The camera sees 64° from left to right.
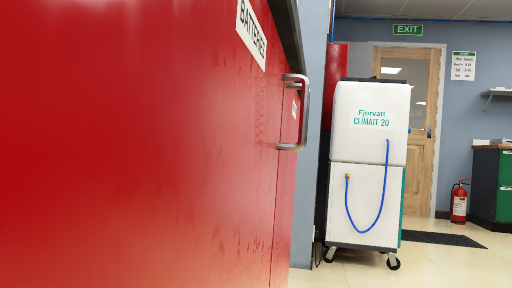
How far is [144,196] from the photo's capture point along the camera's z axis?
0.511ft

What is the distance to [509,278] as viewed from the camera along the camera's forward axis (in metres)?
2.478

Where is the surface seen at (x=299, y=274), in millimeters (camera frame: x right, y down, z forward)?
(238, 714, 2252)

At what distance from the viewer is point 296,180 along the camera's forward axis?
2.371 m

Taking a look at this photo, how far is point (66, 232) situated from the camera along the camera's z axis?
108mm

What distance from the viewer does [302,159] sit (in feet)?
7.771

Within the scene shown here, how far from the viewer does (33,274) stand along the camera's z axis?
0.096 m

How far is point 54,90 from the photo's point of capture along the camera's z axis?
0.099m

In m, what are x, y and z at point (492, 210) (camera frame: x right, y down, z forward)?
(2.375, 0.668, 4.130)

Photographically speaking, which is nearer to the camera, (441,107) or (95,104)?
(95,104)

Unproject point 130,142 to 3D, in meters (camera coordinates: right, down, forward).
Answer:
(-0.043, -0.001, 0.141)

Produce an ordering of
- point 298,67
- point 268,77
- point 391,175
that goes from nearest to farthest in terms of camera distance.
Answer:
point 268,77 → point 298,67 → point 391,175

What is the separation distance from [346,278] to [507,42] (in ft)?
12.953

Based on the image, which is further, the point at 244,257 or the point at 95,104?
the point at 244,257

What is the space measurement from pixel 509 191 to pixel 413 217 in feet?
3.445

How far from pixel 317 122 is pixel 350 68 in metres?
1.947

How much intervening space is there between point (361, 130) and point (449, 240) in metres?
1.707

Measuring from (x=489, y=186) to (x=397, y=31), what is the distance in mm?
2027

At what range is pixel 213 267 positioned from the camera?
0.277 meters

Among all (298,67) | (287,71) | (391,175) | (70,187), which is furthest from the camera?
(391,175)

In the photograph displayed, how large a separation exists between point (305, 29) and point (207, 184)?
226.4 cm

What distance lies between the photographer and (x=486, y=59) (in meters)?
4.763

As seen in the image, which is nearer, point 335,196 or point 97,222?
point 97,222
